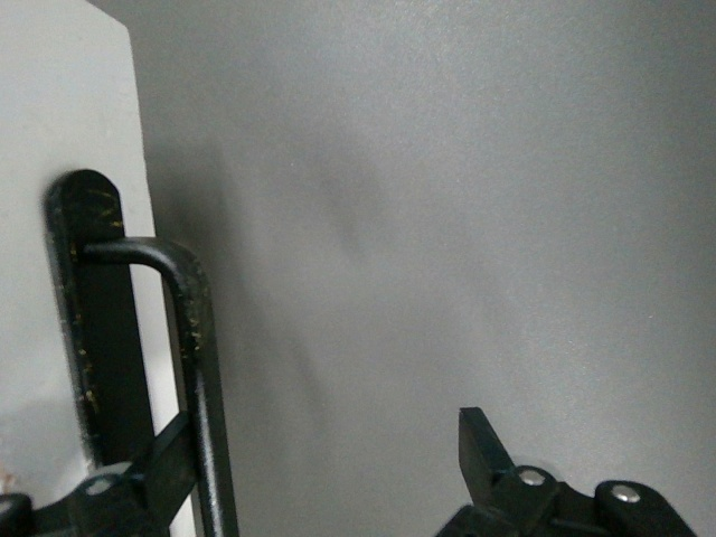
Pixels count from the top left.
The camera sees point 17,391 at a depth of 4 in.
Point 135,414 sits 6 in from the camera.
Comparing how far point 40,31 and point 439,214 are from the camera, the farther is point 439,214.
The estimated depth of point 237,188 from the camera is 11 in.
